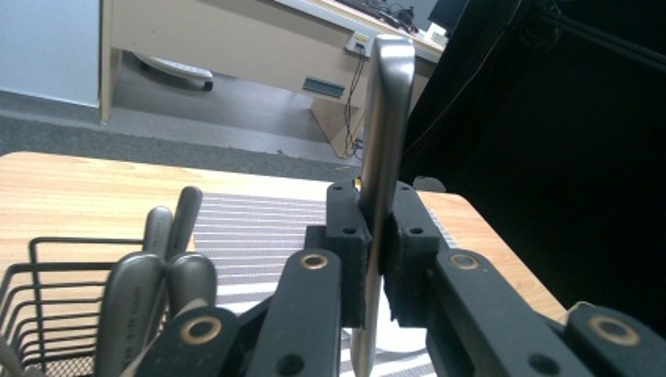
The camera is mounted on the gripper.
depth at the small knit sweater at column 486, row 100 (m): not in this picture
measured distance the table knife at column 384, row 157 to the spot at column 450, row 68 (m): 1.62
